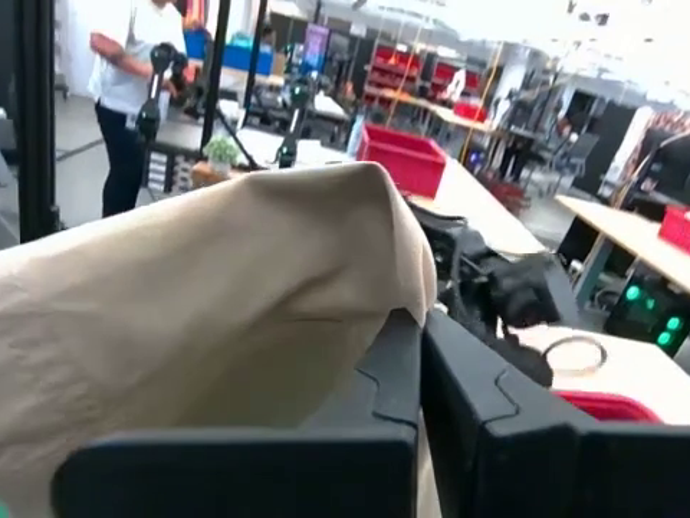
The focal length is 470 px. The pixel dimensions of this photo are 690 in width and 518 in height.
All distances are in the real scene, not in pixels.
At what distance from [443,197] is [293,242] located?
2570 millimetres

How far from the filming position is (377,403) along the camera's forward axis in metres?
0.06

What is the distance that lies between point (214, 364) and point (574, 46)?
5.75 m

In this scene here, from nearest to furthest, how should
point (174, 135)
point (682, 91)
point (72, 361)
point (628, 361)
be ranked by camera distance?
point (72, 361)
point (628, 361)
point (174, 135)
point (682, 91)

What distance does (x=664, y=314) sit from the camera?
2.72m

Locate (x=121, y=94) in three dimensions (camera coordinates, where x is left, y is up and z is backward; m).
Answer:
(1.122, 0.828, -2.376)

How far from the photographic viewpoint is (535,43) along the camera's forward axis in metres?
4.91

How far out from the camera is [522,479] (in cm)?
4.6

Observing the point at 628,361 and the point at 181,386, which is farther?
the point at 628,361

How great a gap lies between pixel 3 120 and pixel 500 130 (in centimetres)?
457.1

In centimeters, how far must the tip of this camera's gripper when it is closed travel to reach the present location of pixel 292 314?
3.2

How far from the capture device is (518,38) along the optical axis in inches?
193.20

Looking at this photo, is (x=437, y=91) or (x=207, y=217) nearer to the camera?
(x=207, y=217)

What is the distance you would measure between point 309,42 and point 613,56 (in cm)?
320.6

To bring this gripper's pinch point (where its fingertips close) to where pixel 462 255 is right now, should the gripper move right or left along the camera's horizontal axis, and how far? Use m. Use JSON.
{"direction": "right", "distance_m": 0.113}

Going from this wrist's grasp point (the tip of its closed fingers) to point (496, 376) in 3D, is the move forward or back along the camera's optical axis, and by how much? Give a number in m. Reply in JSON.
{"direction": "back", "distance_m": 0.038}

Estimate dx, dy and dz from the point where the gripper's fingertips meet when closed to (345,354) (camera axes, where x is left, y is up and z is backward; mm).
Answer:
(15, -7, -15)

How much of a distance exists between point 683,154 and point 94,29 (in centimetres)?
379.0

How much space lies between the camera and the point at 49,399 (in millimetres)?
112

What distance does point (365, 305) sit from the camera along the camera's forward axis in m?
0.12

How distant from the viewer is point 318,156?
92.65 inches

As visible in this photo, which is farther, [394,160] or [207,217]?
[394,160]

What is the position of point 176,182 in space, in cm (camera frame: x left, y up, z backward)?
(76.3, 34.9, -213.9)

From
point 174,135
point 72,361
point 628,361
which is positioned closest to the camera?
point 72,361

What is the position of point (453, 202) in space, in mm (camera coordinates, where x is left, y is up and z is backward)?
(-599, 313, -2541)

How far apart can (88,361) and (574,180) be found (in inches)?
233.35

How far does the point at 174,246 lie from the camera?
0.394 feet
